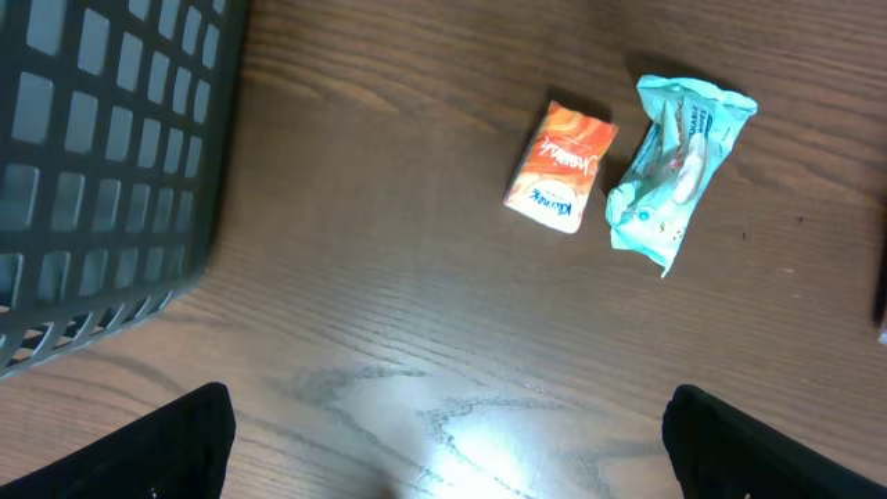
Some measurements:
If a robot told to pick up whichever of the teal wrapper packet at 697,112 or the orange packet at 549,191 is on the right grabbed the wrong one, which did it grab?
The orange packet.
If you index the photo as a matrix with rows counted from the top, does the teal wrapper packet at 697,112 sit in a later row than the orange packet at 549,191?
No.
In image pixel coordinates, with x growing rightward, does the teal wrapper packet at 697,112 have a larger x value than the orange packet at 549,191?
Yes.
